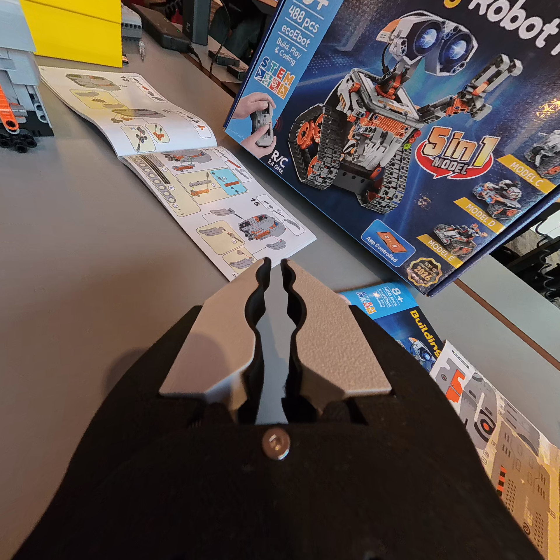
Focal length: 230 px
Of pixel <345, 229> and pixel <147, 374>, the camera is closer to pixel <147, 374>.
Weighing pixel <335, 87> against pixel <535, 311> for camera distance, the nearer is pixel <335, 87>.
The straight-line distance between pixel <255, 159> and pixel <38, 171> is 23.1 centimetres.
